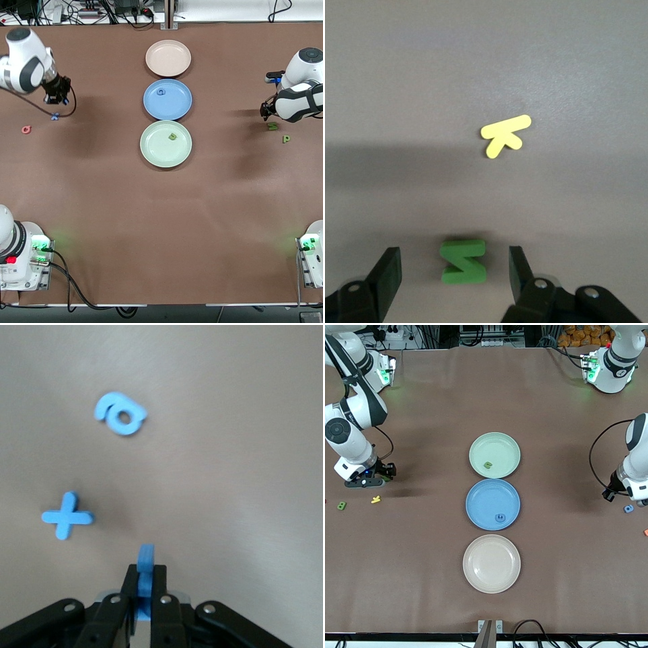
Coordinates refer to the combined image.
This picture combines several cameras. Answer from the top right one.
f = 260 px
### How should I move — left/right, up/down — so the gripper aims at the green zigzag letter at (464, 260)?
right: 0.006m, then down: 0.011m

### Is it an upward or downward move in the gripper's image to point at the yellow letter at (507, 135)?
up

### Does aligning the hand with the yellow letter at (507, 135) involve moving right? Answer yes or no.
yes

### Tell me whether the jaws would still fall short of the yellow letter at (507, 135) once pushed 0.04m along their axis. Answer yes or no.
no

